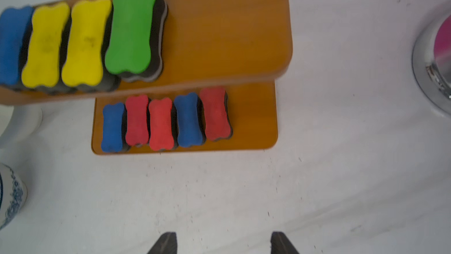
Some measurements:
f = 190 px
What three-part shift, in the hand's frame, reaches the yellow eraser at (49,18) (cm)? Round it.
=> 15cm left, 9cm up and 13cm forward
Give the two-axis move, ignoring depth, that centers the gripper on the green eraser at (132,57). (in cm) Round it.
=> 7cm left and 7cm up
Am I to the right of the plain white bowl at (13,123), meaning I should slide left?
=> Yep
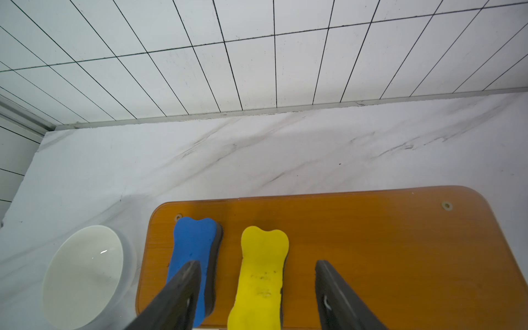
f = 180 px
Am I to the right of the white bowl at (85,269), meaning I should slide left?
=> Yep
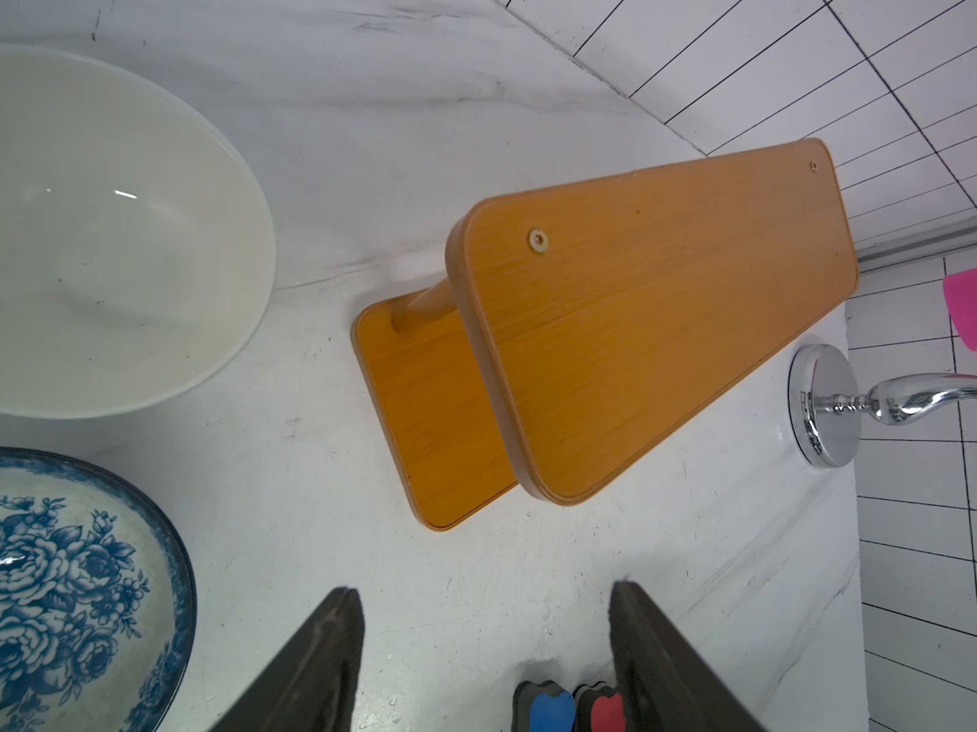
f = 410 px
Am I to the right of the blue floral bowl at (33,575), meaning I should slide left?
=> Yep
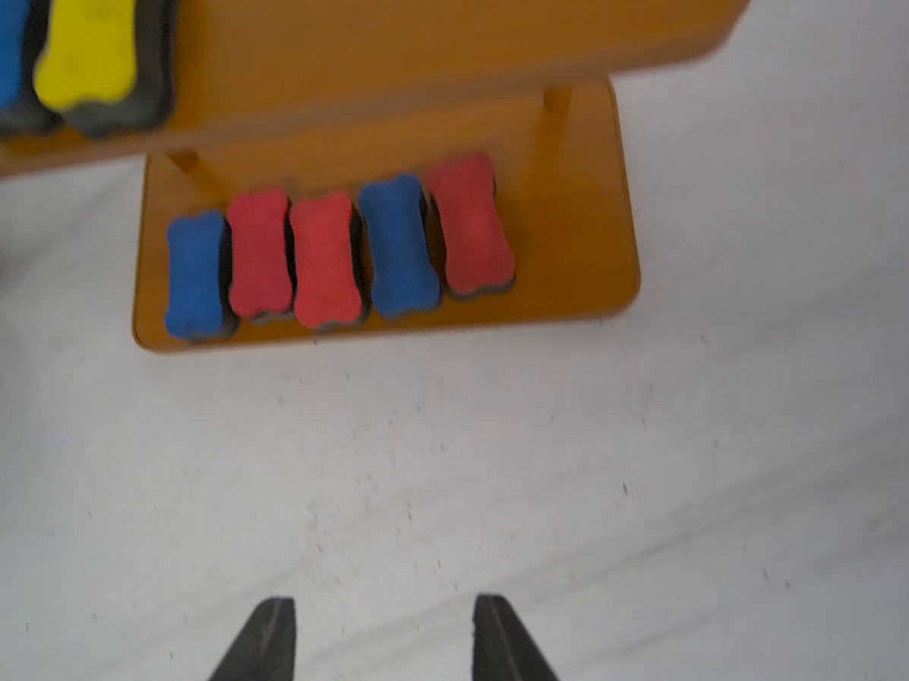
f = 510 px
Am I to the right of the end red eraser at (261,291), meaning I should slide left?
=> Yep
